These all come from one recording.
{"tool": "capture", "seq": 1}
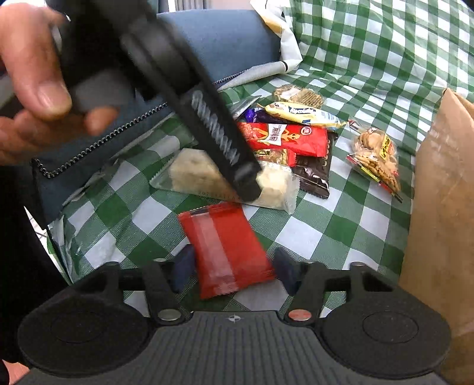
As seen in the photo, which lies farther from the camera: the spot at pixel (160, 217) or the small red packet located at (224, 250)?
The spot at pixel (160, 217)
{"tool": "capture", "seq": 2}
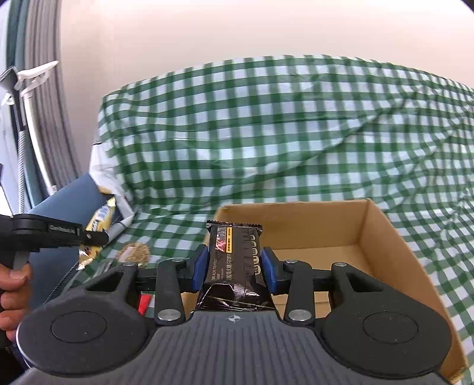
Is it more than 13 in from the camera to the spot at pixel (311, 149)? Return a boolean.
True
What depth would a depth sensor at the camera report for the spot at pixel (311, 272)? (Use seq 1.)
About 3.4 in
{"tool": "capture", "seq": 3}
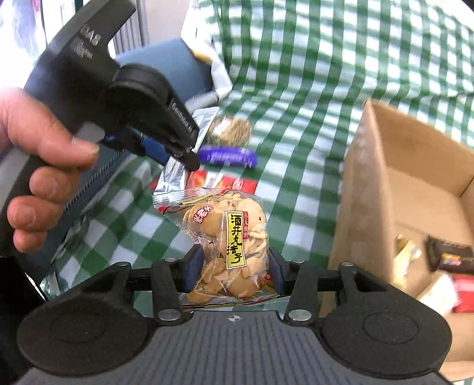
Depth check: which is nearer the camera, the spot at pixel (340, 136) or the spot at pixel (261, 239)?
The spot at pixel (261, 239)
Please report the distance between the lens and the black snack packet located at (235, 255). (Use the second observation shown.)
About 4.6 in
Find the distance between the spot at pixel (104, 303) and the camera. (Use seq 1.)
About 2.1 in
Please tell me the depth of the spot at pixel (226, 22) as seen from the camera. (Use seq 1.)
About 11.8 in
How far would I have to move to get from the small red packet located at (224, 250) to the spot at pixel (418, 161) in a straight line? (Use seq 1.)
About 12.1 in
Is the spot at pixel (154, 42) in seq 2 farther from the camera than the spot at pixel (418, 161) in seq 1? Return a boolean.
True
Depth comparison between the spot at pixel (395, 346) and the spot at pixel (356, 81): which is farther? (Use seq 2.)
The spot at pixel (356, 81)
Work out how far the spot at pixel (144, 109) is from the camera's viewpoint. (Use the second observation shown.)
About 23.8 in
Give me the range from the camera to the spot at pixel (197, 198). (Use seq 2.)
About 25.2 in
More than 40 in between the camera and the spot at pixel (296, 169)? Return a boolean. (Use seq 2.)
False
